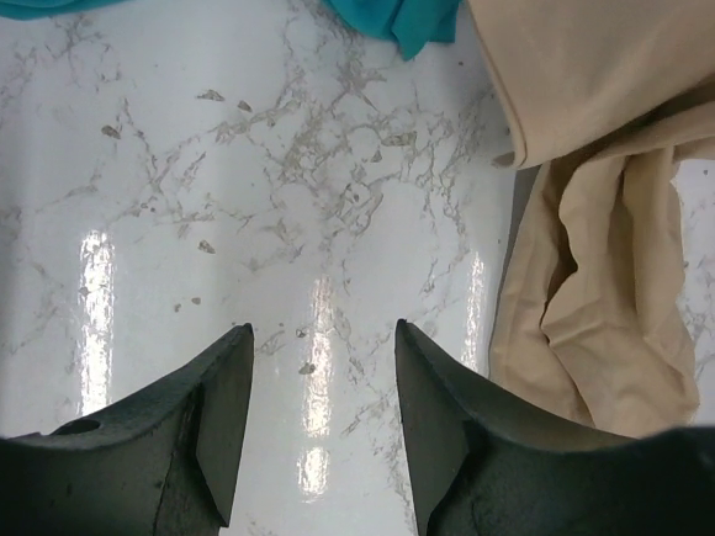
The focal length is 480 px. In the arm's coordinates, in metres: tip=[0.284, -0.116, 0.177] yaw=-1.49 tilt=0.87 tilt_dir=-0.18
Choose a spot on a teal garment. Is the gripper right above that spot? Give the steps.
Teal garment: at (409, 11)
Going straight down, the gripper lands at: (249, 294)
Gap right in the image: about 0.095 m
Gap up in the image: about 0.174 m
Image right, in the arm's axes = (cos(yaw), sin(yaw)) = (cos(-1.49), sin(-1.49)) = (0.081, -0.997)
Image up, in the arm's axes = (-sin(yaw), cos(yaw)) = (0.997, 0.081)
Move = gap right * image right + gap up * image up = 0.095 * (0.081, -0.997) + 0.174 * (0.997, 0.081) = (0.181, -0.081) m
New position = tip + move = (0.284, -0.116) + (0.181, -0.081) = (0.465, -0.197) m
Length of the move = sqrt(0.181^2 + (-0.081)^2) = 0.198 m
Lined up (within 0.02 m)? 0.198 >= 0.02, so no
